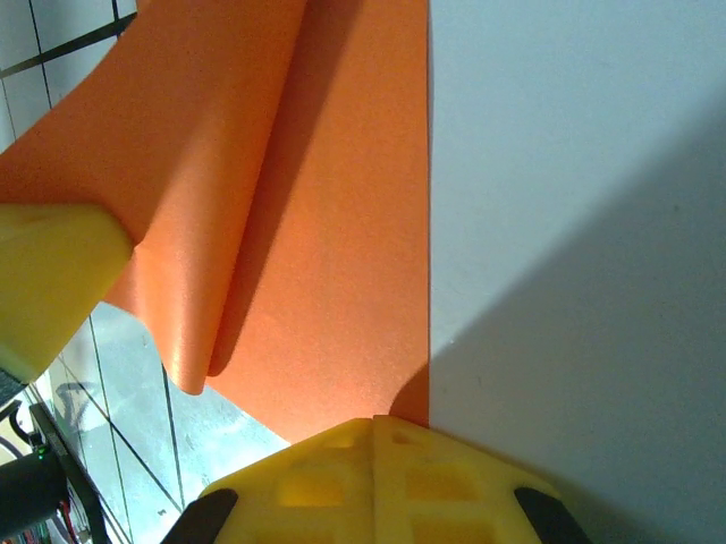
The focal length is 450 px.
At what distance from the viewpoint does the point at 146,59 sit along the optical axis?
8.3 centimetres

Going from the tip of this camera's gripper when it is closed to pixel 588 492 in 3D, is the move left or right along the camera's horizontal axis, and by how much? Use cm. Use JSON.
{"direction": "right", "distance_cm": 3.1}

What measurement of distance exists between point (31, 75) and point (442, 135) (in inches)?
9.98

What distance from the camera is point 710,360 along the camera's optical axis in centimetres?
5.1

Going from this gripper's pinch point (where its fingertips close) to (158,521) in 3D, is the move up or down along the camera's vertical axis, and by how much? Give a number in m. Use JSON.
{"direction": "down", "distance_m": 0.099}

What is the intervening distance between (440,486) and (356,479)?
0.014 metres

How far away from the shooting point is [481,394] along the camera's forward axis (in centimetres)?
7.5

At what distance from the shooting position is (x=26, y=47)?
22.0 centimetres

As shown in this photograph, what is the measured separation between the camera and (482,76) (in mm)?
63

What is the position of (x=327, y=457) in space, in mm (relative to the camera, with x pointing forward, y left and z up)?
(73, 6, -30)

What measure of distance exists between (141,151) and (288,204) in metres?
0.033

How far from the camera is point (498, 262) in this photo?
0.067 meters

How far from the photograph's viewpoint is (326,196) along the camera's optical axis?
3.56 inches

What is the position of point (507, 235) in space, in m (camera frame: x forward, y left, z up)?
(0.065, -0.021, 0.006)

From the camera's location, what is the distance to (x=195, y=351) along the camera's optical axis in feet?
0.418

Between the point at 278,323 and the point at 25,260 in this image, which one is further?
the point at 278,323

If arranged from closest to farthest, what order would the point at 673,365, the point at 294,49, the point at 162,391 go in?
the point at 673,365
the point at 294,49
the point at 162,391

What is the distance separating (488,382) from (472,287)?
0.016 metres

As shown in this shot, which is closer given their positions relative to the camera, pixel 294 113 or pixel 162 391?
pixel 294 113

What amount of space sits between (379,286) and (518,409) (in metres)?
0.033

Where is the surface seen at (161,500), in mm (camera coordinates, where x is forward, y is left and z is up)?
(226, 102, -114)

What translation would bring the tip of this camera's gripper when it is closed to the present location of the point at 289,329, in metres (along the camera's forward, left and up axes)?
(0.017, 0.020, 0.022)

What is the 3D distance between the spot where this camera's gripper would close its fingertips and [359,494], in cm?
3.1

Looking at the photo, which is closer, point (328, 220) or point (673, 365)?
point (673, 365)

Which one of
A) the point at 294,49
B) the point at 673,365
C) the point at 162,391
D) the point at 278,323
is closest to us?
the point at 673,365

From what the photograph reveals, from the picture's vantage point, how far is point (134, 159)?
0.096 meters

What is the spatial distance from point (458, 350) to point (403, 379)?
1.5cm
